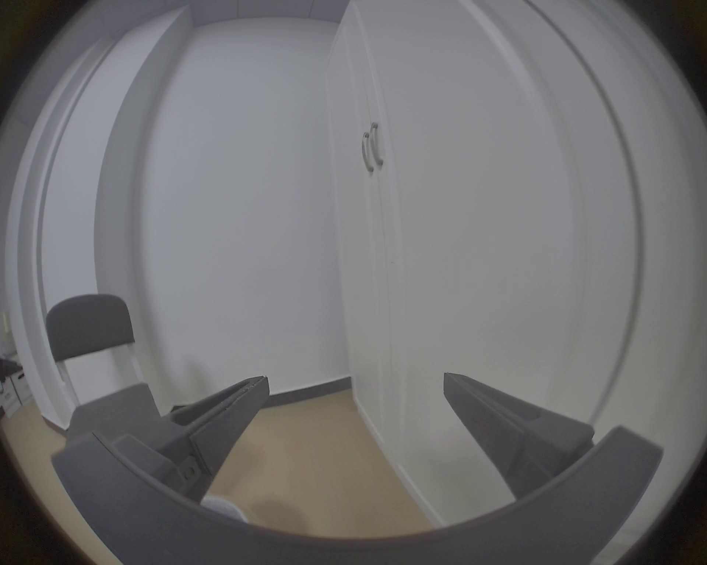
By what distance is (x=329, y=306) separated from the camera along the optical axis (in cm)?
100.5

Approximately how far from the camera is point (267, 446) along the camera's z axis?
66.5 centimetres

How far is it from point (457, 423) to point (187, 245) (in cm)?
116.4

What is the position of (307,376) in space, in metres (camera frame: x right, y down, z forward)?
(-0.259, 0.530, 0.998)

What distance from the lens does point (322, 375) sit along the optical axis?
102.8cm

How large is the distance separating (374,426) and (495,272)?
2.433 feet

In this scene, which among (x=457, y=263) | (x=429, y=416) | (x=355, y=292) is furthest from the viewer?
(x=355, y=292)

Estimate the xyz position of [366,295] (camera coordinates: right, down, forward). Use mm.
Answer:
(38, 38, 562)

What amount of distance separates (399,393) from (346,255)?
474mm

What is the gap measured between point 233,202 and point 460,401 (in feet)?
3.456

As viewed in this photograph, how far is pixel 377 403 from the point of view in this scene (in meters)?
0.578

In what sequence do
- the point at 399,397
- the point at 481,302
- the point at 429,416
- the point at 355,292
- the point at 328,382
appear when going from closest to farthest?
1. the point at 481,302
2. the point at 429,416
3. the point at 399,397
4. the point at 355,292
5. the point at 328,382

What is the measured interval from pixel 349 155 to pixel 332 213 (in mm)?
437

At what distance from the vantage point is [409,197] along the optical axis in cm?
31.1

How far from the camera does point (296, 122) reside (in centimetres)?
84.0

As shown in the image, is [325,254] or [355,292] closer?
[355,292]

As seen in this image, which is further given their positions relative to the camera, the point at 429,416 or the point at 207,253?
the point at 207,253

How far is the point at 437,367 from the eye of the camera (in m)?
0.296

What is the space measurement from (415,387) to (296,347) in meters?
0.751

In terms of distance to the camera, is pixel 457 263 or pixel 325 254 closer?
pixel 457 263

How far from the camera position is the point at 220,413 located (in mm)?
53

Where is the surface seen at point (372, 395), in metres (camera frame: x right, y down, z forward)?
(0.067, 0.405, 0.620)

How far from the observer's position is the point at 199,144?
0.678 metres
